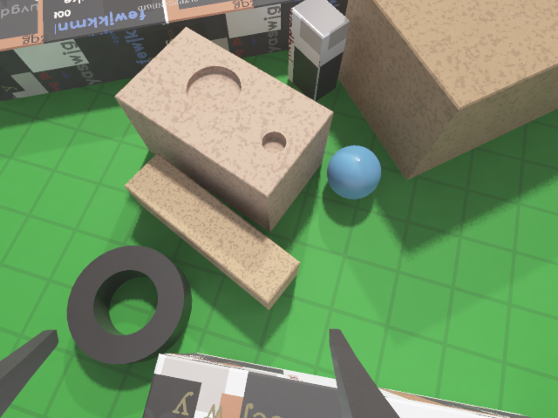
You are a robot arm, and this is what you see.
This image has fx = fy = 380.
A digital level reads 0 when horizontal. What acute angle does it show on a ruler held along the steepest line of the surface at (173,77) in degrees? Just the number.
0
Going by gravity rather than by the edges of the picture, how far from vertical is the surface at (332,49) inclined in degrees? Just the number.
0
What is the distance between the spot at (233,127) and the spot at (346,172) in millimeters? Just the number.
65
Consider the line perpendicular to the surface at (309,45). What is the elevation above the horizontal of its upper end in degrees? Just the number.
0
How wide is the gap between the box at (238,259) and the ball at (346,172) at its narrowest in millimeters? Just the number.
49
